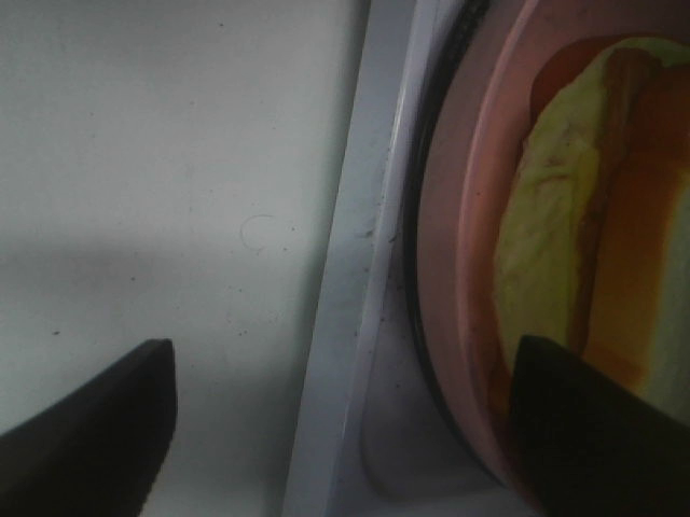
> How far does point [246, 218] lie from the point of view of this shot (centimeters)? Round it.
20 centimeters
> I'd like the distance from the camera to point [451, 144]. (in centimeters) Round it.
15 centimeters
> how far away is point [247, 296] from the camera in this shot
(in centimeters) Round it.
21 centimeters
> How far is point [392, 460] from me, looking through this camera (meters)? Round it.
0.19 meters
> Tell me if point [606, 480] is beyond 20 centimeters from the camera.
no
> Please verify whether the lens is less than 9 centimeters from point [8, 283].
no
